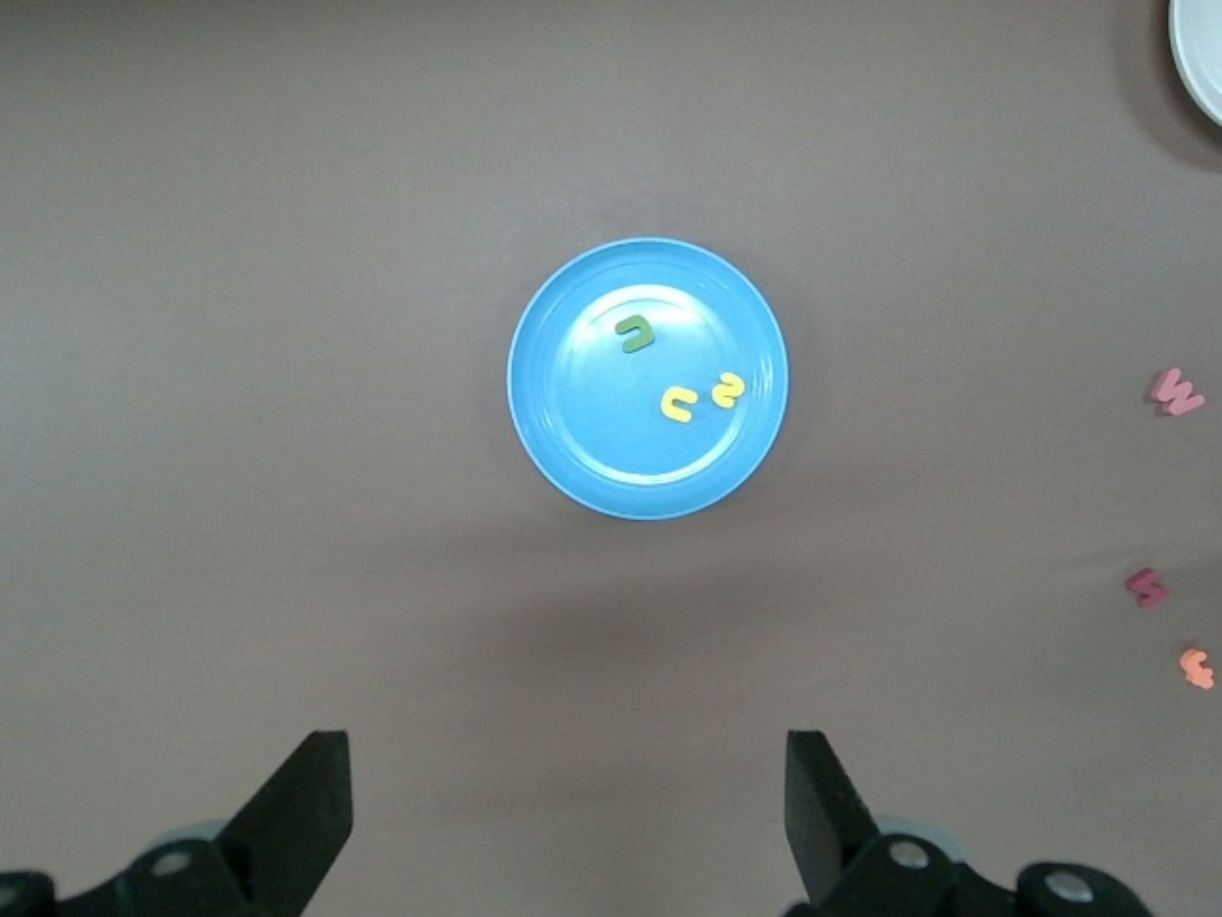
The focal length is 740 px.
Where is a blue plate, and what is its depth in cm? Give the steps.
Location: (646, 354)
Edge pixels: (508, 379), (787, 379)
Size in pixels = 787 - 508 = 279 px
Physical size ≈ 19.6 cm
Depth = focal length × physical size / size in pixels = 740 × 19.6 / 279 = 52.0 cm
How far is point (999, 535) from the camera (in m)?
0.558
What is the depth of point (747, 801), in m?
0.591
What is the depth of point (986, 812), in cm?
59.1
